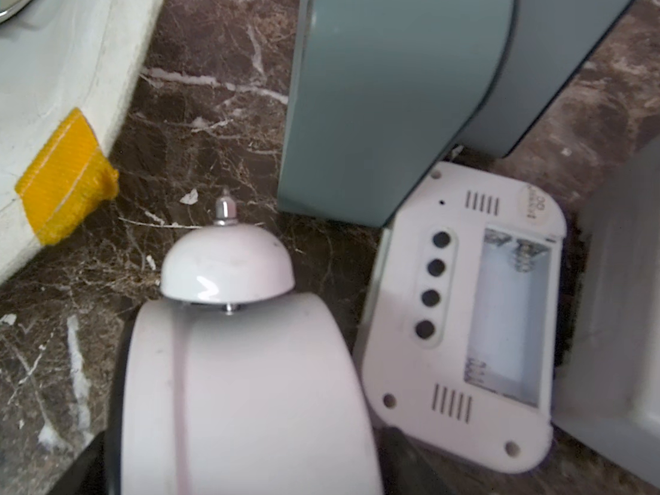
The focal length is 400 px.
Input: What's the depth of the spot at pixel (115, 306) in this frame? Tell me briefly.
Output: Depth: 16cm.
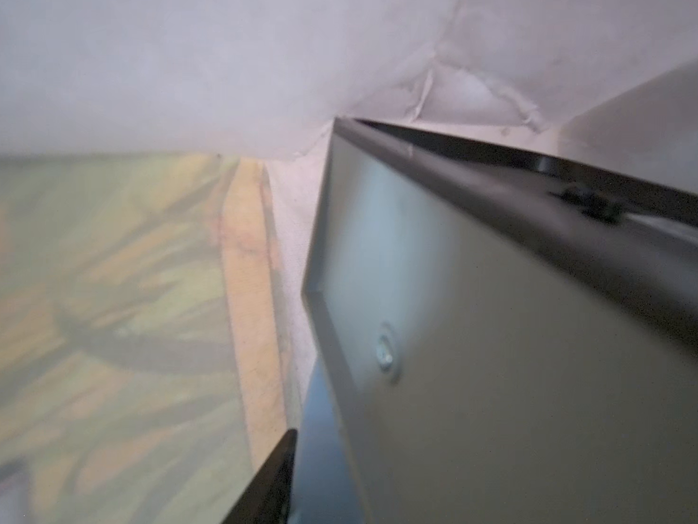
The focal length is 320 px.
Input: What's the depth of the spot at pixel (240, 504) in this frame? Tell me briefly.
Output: Depth: 7cm.
